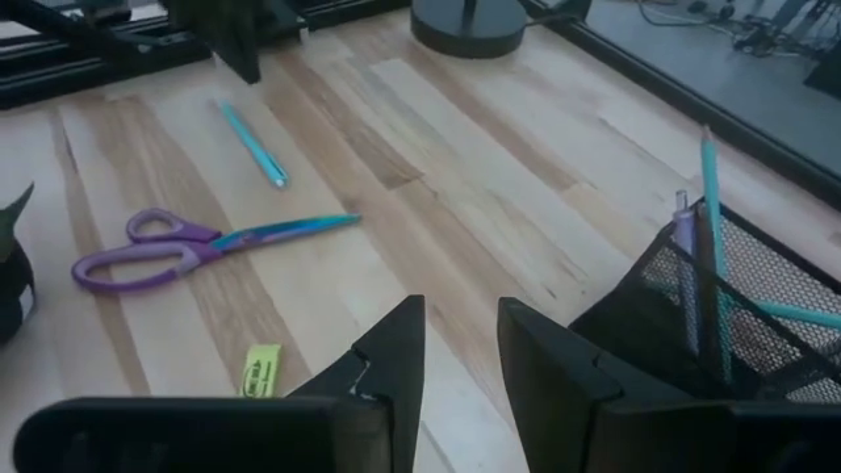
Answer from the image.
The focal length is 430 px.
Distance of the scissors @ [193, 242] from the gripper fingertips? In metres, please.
~0.287 metres
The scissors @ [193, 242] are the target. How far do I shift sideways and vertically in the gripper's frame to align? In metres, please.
0.187 metres left, 0.062 metres down
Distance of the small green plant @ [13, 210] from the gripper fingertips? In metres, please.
~0.290 metres
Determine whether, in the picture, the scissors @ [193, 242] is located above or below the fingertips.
above
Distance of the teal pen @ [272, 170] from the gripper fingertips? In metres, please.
~0.324 metres
